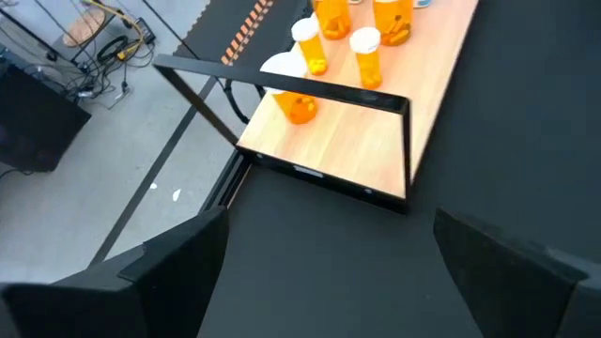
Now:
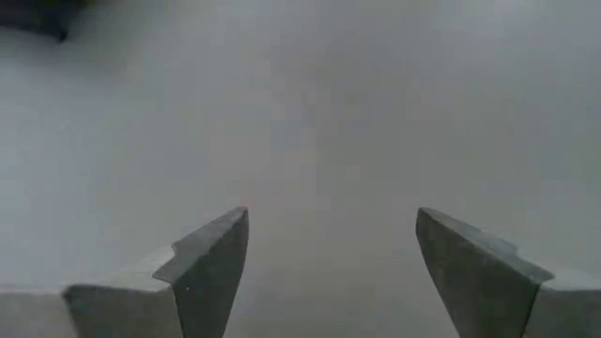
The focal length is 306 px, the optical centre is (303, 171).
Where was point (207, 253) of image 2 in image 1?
on the gripper
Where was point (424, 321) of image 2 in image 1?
out of view
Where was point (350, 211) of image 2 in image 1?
out of view
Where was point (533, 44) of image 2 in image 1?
out of view
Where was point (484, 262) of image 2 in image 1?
on the gripper
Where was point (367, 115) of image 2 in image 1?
out of view
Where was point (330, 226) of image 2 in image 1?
out of view
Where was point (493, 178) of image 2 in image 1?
out of view
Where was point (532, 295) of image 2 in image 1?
on the gripper
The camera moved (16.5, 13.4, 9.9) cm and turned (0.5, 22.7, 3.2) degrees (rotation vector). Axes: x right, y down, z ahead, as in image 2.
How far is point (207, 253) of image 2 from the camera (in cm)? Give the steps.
Match in image 1: it moves with the camera, so can't triangulate
Estimated depth: about 7.2 cm
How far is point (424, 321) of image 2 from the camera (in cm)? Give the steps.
Match in image 1: out of view, so can't triangulate
Estimated depth: about 15.4 cm
